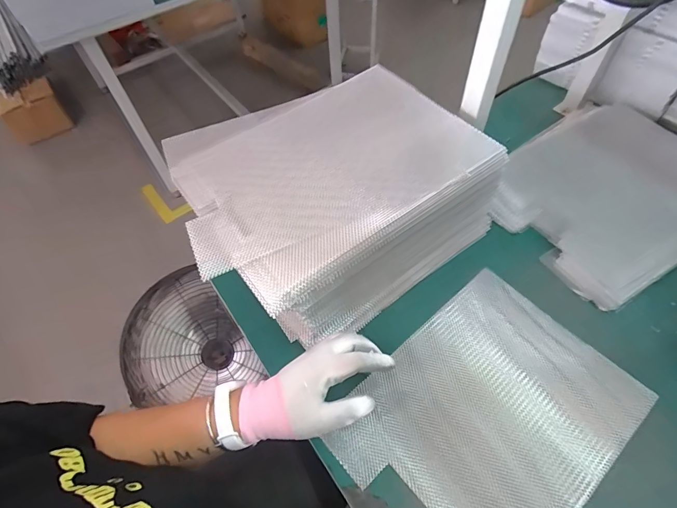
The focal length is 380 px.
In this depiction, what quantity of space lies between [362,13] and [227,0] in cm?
95.4

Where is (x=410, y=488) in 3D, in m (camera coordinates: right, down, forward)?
(0.079, 0.259, 0.422)

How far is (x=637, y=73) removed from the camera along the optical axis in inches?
26.25

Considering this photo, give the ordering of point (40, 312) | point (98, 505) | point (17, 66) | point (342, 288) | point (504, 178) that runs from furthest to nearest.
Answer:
point (40, 312) > point (17, 66) > point (504, 178) > point (342, 288) > point (98, 505)

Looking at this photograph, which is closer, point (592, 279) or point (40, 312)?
point (592, 279)

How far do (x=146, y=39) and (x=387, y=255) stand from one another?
2.62 meters

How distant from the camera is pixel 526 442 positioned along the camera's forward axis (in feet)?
1.46

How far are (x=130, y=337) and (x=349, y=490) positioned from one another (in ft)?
2.40

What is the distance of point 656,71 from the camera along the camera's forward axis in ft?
2.13

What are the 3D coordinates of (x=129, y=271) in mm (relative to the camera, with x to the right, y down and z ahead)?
(-1303, 108, 2376)

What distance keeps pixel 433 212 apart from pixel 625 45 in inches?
20.23

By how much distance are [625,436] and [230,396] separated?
1.454 ft

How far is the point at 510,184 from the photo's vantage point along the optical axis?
0.58 metres

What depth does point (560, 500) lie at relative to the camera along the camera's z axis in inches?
15.97

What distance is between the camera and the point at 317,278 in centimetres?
40.2

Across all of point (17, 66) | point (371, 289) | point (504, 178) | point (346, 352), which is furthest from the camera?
point (17, 66)

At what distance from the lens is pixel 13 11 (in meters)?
1.53

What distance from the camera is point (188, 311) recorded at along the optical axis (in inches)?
38.59

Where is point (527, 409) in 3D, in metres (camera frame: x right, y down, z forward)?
(0.230, 0.189, 0.465)

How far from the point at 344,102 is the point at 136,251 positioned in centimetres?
209.0

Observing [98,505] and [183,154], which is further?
[183,154]

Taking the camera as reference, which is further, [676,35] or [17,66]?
[17,66]

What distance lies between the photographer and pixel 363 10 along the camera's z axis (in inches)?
64.73
